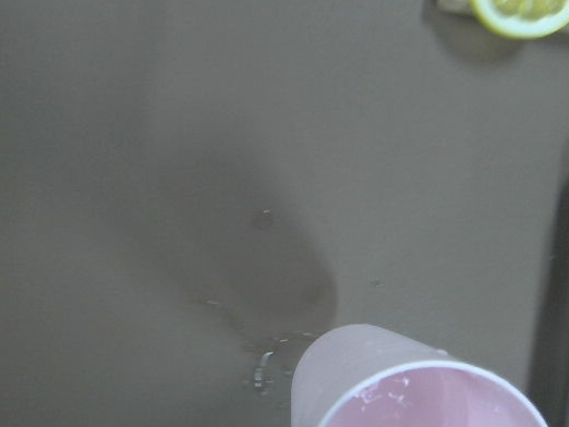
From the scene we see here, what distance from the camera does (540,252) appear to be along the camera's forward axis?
0.281 metres

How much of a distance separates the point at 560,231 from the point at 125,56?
24.4cm

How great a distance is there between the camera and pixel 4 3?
0.728 feet

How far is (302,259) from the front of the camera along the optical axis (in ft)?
0.850

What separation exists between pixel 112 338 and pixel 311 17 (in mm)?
184

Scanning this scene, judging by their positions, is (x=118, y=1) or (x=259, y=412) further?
(x=259, y=412)

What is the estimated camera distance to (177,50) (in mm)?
237

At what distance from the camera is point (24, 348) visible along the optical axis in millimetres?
239

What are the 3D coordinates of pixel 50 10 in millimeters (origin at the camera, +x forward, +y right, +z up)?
(226, -107, 93)

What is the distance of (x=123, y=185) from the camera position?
0.240 metres

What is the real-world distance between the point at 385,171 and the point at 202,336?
0.125 metres

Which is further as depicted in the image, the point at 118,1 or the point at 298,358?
the point at 298,358

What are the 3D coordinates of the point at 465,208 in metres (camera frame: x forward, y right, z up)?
(0.271, 0.095, 0.003)

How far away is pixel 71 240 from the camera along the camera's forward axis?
238 mm

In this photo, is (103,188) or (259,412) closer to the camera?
(103,188)

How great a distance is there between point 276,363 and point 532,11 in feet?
0.695

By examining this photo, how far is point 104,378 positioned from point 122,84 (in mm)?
143

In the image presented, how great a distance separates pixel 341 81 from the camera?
0.253m

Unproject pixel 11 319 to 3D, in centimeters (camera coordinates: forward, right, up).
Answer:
(23.7, -13.0, -5.1)

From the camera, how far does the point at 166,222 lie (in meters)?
0.245

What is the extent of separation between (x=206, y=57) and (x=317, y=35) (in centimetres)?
5.6
